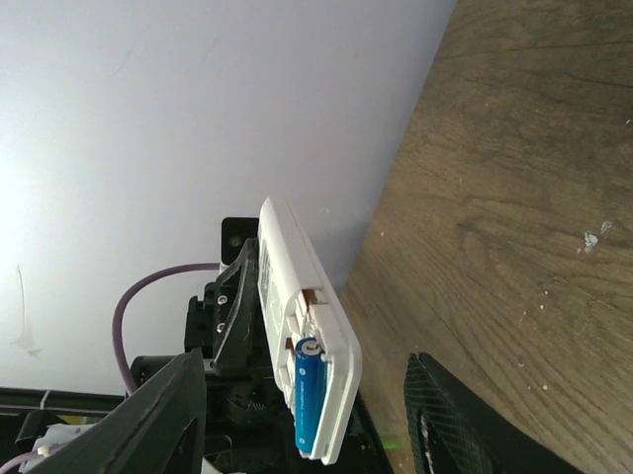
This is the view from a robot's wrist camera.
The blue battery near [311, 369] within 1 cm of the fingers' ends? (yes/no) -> No
